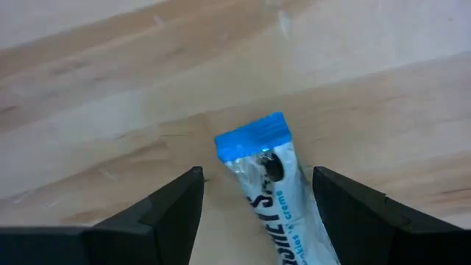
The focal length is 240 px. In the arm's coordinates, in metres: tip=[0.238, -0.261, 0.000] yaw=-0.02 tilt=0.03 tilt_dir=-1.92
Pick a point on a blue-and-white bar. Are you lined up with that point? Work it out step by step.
Blue-and-white bar: pixel (272, 192)
Spot straight below the gripper: (259, 176)
Error right in the picture ≈ 0.004 m
Error up in the picture ≈ 0.000 m
Picture right, in the arm's axes = (cos(yaw), sin(yaw)) = (cos(-0.02), sin(-0.02)) = (1.000, -0.020)
Picture up, in the arm's axes = (-sin(yaw), cos(yaw)) = (0.020, 1.000)
Move = error right · picture right + error up · picture up = 0.004 · (1.000, -0.020) + 0.000 · (0.020, 1.000) = (0.004, 0.000) m
Goal = tip + move = (0.238, -0.261) + (0.004, 0.000) = (0.242, -0.261) m
Length of the move = √(0.004² + 0.000²) = 0.004 m
Lined up (within 0.02 m)? 0.004 < 0.02, so yes
